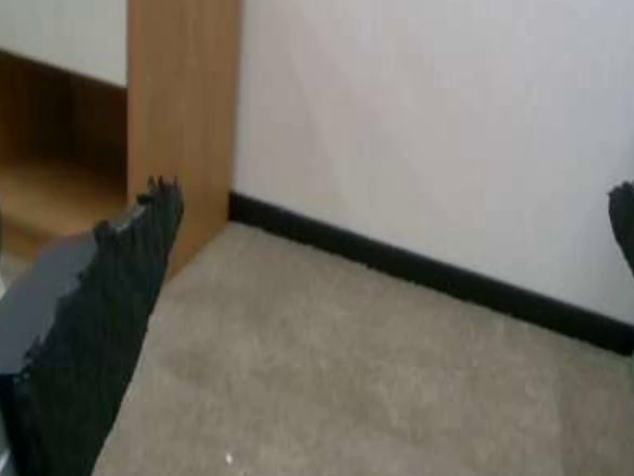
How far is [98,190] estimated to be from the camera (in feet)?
3.31

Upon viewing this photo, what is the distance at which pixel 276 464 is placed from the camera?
0.69 m

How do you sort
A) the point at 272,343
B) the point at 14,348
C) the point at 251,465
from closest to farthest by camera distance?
the point at 14,348
the point at 251,465
the point at 272,343

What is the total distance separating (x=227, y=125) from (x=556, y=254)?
25.86 inches

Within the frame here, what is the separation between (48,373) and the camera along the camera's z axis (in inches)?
2.97

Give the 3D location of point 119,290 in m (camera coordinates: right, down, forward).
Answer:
(-0.034, 0.007, 0.095)

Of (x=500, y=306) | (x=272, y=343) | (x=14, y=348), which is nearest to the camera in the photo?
(x=14, y=348)

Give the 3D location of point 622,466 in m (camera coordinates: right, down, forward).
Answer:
(0.444, 0.249, 0.748)

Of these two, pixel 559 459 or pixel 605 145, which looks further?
pixel 605 145

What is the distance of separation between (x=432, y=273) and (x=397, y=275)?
70mm

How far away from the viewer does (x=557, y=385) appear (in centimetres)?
86.8

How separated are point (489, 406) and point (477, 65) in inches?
17.31

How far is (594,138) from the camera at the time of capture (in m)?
0.88

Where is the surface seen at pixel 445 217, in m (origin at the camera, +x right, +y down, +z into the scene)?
(0.248, -0.031, 1.006)

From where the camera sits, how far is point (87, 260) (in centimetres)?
8.9

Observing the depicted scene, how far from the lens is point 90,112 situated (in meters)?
1.17

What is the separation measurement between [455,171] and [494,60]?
0.549 feet

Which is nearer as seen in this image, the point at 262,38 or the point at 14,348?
the point at 14,348

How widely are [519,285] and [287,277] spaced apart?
17.32 inches

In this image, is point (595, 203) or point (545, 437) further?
point (595, 203)

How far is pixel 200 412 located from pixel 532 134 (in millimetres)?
648

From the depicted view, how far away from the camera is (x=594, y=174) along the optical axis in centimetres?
89.5

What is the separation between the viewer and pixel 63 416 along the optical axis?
7.9cm
